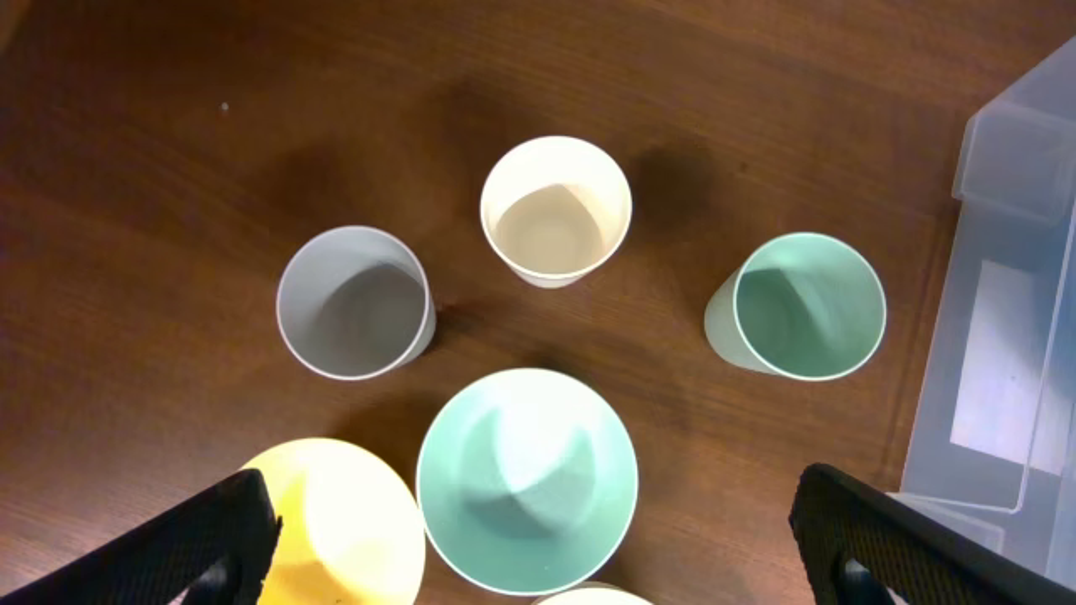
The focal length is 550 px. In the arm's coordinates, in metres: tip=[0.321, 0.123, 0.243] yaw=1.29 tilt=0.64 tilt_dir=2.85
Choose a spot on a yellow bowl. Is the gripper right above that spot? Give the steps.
Yellow bowl: at (348, 557)
Spot straight below the gripper: (535, 430)
Offset right in the picture ≈ -0.114 m
Offset up in the picture ≈ -0.077 m
Picture right, in the arm's axes = (cos(yaw), sin(yaw)) = (cos(1.29), sin(1.29)) = (0.277, 0.961)
Picture up, in the arm's axes = (-sin(yaw), cos(yaw)) = (-0.961, 0.277)
Move = offset right × picture right + offset up × picture up = -0.114 × (0.277, 0.961) + (-0.077) × (-0.961, 0.277) = (0.042, -0.131) m
Target = tip + move = (0.321, 0.123) + (0.042, -0.131) = (0.363, -0.008) m
Length of the move = √(0.042² + (-0.131)²) = 0.138 m
Lined up (within 0.02 m)? 0.138 ≥ 0.02, so no
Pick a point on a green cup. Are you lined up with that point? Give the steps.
Green cup: at (797, 308)
Spot straight below the gripper: (535, 430)
Offset right in the picture ≈ 0.165 m
Offset up in the picture ≈ 0.077 m
Picture right, in the arm's axes = (cos(yaw), sin(yaw)) = (cos(1.29), sin(1.29)) = (0.277, 0.961)
Picture up, in the arm's axes = (-sin(yaw), cos(yaw)) = (-0.961, 0.277)
Move = offset right × picture right + offset up × picture up = 0.165 × (0.277, 0.961) + 0.077 × (-0.961, 0.277) = (-0.028, 0.180) m
Target = tip + move = (0.321, 0.123) + (-0.028, 0.180) = (0.293, 0.303) m
Length of the move = √((-0.028)² + 0.180²) = 0.182 m
Lined up (within 0.02 m)? 0.182 ≥ 0.02, so no
